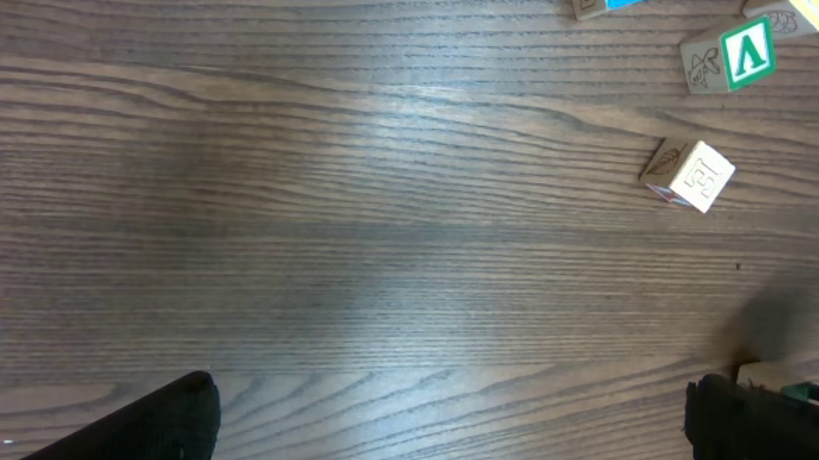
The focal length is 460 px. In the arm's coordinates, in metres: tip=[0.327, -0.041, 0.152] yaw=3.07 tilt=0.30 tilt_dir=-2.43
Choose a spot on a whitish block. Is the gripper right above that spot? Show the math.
Whitish block: at (728, 55)
Going straight down, the gripper lands at: (384, 227)
Error right in the picture ≈ 0.175 m
Error up in the picture ≈ 0.093 m
Picture right, in the arm's axes = (cos(yaw), sin(yaw)) = (cos(3.07), sin(3.07)) = (-0.997, 0.072)
Picture up, in the arm's axes = (-sin(yaw), cos(yaw)) = (-0.072, -0.997)
Move = error right * picture right + error up * picture up = 0.175 * (-0.997, 0.072) + 0.093 * (-0.072, -0.997) = (-0.181, -0.080) m
Goal = tip + move = (0.327, -0.041) + (-0.181, -0.080) = (0.146, -0.121) m
Length of the move = sqrt((-0.181)^2 + (-0.080)^2) = 0.198 m
Lined up (within 0.02 m)? 0.198 >= 0.02, so no
